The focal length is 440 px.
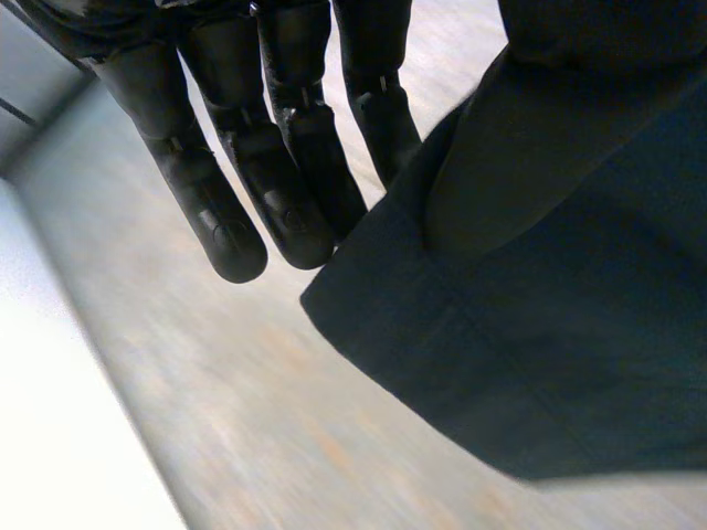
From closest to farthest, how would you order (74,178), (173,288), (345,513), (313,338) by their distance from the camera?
(345,513) < (313,338) < (173,288) < (74,178)

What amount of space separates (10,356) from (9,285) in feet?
0.675

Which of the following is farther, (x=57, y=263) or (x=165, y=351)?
(x=57, y=263)

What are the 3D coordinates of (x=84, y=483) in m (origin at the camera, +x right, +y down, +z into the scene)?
(-0.375, 0.298, 0.596)

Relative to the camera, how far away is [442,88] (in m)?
0.743

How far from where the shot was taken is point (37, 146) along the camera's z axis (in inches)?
47.47

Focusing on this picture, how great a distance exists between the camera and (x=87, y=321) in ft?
2.809

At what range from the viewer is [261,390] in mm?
650

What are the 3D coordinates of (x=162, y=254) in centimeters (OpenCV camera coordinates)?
(-37.5, -2.8, 84.6)

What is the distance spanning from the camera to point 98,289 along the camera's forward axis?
87.9 cm

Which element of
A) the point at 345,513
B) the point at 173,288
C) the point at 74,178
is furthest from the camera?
the point at 74,178

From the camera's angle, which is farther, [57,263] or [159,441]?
[57,263]

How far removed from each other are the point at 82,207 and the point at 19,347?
41.3 cm

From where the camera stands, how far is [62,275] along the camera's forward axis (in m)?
0.942

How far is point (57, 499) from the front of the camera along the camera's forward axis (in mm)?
552

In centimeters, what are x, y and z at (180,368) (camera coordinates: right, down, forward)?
(-29.1, 16.7, 72.3)

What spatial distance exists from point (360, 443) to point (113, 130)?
0.993 m

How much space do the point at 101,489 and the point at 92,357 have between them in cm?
28.5

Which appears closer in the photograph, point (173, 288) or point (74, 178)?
point (173, 288)

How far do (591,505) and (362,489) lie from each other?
0.255 meters

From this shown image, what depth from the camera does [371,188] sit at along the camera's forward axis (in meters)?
0.719

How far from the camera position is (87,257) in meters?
0.932

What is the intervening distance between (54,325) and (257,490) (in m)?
0.535
